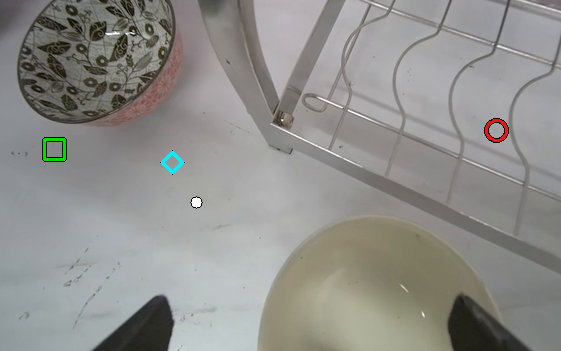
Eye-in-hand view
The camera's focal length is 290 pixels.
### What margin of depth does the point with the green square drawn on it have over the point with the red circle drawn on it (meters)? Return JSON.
{"value_m": 0.068}

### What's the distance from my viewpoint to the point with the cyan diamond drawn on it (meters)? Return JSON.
{"value_m": 0.246}

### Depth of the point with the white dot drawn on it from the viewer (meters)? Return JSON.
{"value_m": 0.235}

